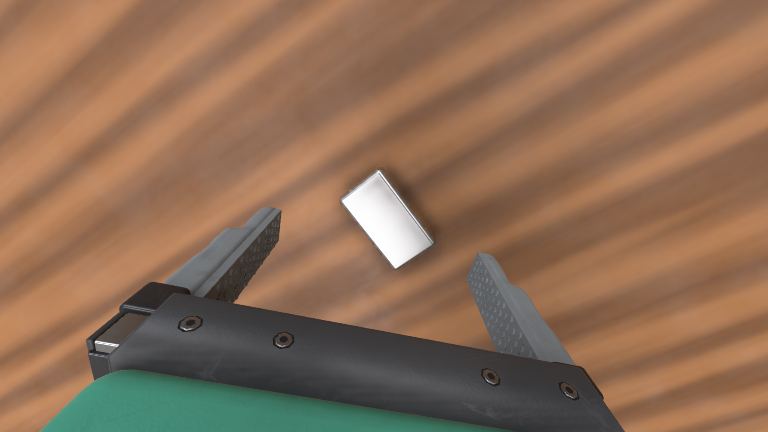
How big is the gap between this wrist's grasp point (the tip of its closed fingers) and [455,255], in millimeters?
88

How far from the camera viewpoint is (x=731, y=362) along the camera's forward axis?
0.232 m

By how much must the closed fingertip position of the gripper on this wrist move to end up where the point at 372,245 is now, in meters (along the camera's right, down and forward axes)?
(-0.006, 0.006, 0.067)

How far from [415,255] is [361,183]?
6.5 centimetres

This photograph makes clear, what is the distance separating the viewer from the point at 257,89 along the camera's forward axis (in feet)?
0.676

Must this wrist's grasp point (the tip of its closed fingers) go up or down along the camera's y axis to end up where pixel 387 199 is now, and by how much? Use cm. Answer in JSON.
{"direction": "up", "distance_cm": 2.9}

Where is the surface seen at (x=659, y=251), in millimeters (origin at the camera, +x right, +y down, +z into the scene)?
(204, 26, 213)

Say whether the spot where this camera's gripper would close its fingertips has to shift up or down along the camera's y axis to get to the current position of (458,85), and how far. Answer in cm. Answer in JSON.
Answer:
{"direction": "up", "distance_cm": 10.5}

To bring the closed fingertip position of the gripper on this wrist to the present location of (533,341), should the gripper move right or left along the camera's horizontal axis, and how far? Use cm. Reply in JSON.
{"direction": "right", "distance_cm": 5.8}

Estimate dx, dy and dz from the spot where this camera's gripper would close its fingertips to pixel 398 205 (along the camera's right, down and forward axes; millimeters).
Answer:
(13, -24, 38)

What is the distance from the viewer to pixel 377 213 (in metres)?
0.204

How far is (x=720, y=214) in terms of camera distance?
0.203m

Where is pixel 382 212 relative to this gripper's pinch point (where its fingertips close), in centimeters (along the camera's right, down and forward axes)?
(0.2, -2.0, 4.0)

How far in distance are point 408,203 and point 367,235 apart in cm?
3.8

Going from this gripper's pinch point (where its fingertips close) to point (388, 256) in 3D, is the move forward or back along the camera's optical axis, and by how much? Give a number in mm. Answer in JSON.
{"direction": "forward", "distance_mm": 48}

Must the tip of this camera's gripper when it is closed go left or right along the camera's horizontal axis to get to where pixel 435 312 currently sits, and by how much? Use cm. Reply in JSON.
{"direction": "right", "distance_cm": 4.6}

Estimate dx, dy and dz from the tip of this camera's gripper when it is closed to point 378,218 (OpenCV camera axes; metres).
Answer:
(-0.001, -0.015, 0.041)

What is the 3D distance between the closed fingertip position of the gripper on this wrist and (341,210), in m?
0.071

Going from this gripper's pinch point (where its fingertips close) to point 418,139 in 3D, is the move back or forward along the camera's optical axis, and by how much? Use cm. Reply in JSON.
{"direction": "forward", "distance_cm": 4.2}

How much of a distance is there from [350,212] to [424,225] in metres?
0.054
